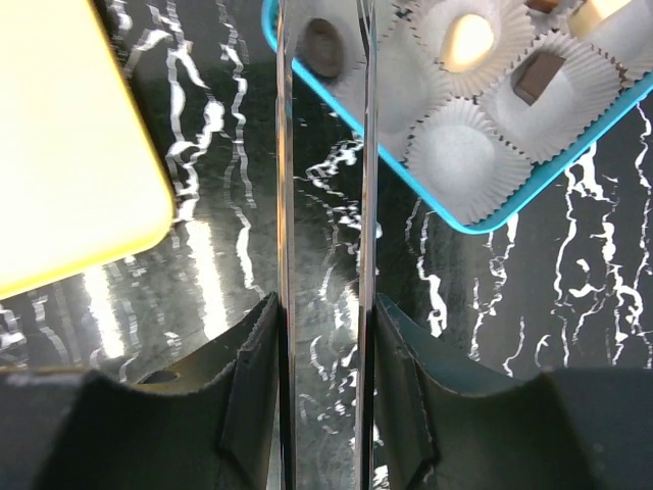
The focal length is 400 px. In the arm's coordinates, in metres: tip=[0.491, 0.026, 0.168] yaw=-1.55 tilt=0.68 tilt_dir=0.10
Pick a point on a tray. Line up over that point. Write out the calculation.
Tray: at (545, 174)
Spot straight below the gripper: (342, 235)
Gap right in the image ~ 0.123 m
Gap up in the image ~ 0.044 m
Image right, in the arm's axes = (cos(yaw), sin(yaw)) = (cos(-1.55), sin(-1.55)) = (0.021, -1.000)
Image up, in the arm's axes = (-sin(yaw), cos(yaw)) = (1.000, 0.021)
Move = gap right * image right + gap up * image up = 0.123 * (0.021, -1.000) + 0.044 * (1.000, 0.021) = (0.047, -0.122) m
Target = tip + move = (0.491, 0.026) + (0.047, -0.122) = (0.538, -0.096) m
Length of the move = sqrt(0.047**2 + (-0.122)**2) = 0.131 m
Lined up before moving (within 0.02 m)? 0.131 >= 0.02, so no
